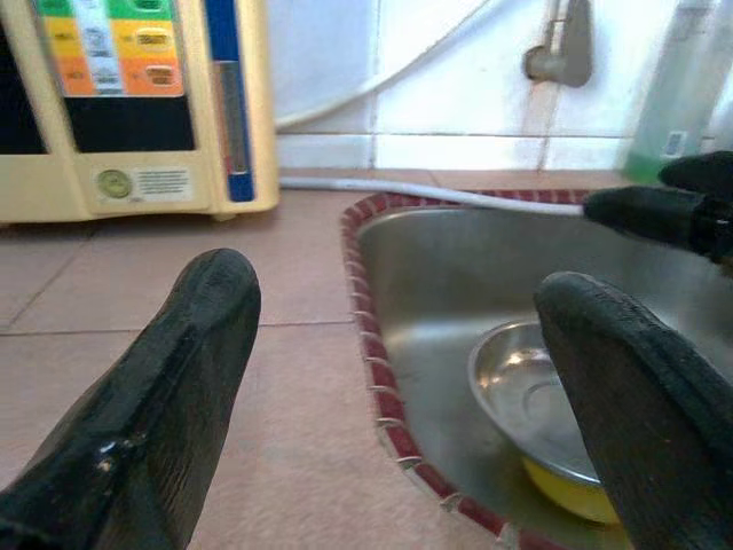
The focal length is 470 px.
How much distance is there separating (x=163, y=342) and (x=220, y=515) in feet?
0.380

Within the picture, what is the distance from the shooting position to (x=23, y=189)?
0.917ft

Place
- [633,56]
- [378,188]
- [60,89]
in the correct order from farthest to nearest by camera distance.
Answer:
1. [633,56]
2. [378,188]
3. [60,89]

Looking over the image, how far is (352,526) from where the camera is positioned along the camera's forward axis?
153 mm

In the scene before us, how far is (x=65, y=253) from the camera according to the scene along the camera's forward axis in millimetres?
298

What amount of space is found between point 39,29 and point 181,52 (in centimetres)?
7.1

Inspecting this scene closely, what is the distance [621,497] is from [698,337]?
49.9cm

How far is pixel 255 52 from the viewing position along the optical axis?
273mm

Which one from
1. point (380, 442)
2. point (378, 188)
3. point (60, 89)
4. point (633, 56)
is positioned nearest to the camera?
point (380, 442)

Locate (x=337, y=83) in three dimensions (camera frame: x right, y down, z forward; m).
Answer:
(-0.033, -0.183, 0.437)

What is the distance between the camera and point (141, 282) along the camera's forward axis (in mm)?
275

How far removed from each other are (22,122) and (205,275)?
26.0 centimetres

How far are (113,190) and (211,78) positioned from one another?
95 mm

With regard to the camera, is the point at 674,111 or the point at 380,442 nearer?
the point at 380,442

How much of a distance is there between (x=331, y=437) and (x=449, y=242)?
0.933 feet

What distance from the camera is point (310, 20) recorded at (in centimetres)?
41.0

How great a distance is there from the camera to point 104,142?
275 millimetres

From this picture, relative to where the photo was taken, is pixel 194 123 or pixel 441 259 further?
pixel 441 259

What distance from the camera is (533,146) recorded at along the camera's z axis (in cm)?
50.0

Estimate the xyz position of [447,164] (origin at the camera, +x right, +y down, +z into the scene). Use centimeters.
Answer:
(8.1, -11.8, 49.3)

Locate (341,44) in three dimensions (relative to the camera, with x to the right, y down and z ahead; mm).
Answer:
(-28, -213, 423)

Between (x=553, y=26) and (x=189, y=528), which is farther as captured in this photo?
(x=553, y=26)

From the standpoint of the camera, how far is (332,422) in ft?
0.628
